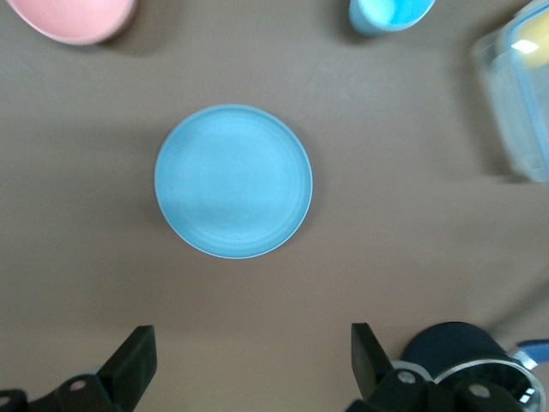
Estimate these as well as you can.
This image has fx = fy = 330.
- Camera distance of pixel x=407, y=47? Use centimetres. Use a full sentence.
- In this image, the depth of pixel x=407, y=47 is roughly 39.2 centimetres.
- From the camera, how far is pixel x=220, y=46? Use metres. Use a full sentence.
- The camera is separated from pixel x=220, y=46 by 0.391 metres.
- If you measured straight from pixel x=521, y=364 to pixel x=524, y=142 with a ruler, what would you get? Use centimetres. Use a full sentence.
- Measured in 3D, the distance from pixel x=521, y=364 to pixel x=524, y=142 is 29.5 centimetres.
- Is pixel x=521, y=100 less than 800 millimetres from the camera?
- yes
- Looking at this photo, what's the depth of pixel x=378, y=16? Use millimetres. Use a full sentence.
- The estimated depth of pixel x=378, y=16 from the camera is 372 millimetres.
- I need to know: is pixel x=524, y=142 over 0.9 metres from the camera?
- no
